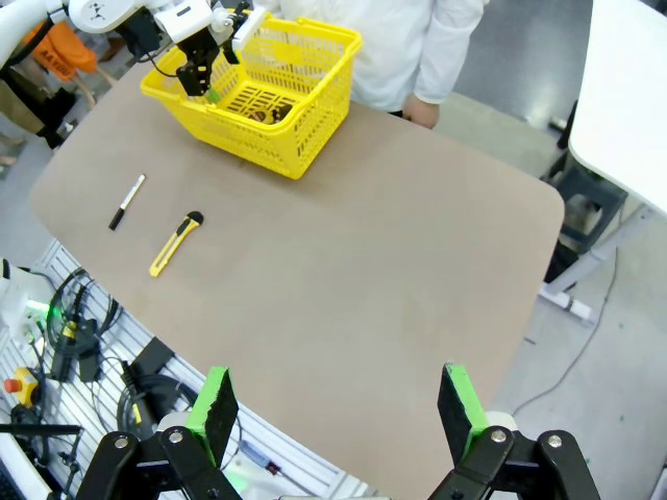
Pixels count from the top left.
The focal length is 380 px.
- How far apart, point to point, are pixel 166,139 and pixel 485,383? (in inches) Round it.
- Just about 32 in.
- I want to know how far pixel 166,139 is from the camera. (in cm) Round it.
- 77 cm or so.
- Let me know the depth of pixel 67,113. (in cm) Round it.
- Looks like 230 cm.
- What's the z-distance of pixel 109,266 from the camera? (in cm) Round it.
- Pixel 109,266 sits about 67 cm away.
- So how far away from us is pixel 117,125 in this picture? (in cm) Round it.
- Around 83 cm.
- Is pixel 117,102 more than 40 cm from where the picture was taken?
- yes
